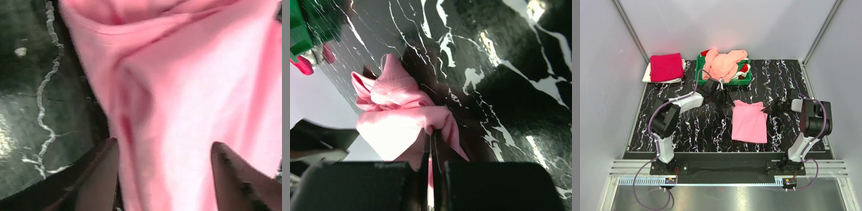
Prompt: If I wanted my jaws lined up with the pink t-shirt seen at 193,79, how far would I slide sideways in centimetres?
Response: 1.5 centimetres right

Prompt: At what distance from the camera does the pink t-shirt seen at 193,79 appear?
1. 13.1 centimetres
2. 18.5 centimetres
Response: 2

